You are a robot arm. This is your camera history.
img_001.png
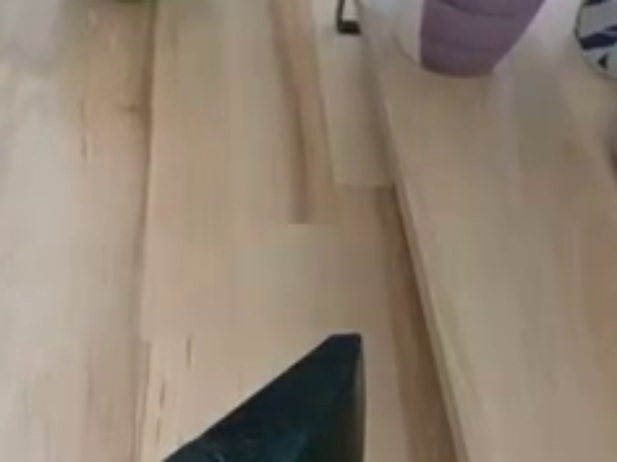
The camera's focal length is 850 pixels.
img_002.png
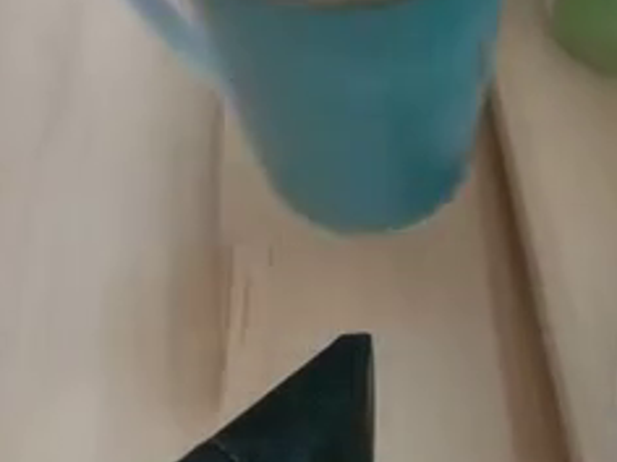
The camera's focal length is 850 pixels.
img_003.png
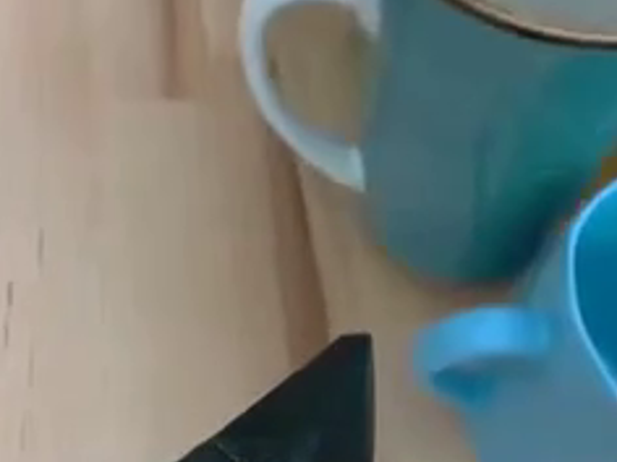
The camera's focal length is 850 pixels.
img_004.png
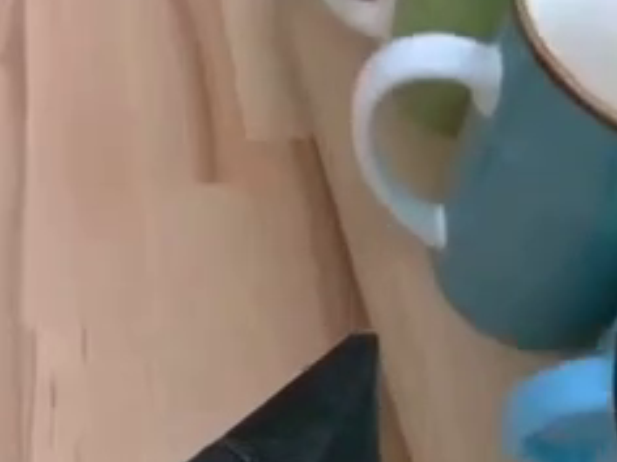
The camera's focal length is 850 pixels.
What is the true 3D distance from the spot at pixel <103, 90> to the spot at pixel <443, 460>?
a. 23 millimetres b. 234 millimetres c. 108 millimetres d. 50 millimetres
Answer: b
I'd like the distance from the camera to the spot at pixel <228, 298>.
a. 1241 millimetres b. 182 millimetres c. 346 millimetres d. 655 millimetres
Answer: c
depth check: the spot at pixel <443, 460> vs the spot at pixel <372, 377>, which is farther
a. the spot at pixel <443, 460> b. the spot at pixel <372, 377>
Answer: a
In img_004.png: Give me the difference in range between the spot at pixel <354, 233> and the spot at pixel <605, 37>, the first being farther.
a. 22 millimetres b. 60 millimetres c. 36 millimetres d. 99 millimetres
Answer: d
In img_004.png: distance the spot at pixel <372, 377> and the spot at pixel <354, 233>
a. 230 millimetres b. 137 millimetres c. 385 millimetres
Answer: a
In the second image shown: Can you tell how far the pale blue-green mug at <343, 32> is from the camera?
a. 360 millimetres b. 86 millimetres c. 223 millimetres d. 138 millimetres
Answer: c
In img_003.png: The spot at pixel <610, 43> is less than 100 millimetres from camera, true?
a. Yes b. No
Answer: b
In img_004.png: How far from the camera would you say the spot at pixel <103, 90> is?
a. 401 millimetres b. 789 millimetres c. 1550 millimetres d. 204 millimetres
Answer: a
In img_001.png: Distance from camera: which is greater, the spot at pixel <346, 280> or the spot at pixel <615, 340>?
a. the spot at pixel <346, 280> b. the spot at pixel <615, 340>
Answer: a
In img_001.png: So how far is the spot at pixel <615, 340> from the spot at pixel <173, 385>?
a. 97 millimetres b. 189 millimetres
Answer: b
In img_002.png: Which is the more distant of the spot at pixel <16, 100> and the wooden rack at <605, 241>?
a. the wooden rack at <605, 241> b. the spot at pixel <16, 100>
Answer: b
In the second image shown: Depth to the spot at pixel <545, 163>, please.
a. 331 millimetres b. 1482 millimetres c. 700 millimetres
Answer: a
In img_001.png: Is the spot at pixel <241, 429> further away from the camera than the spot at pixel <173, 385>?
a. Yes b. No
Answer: b
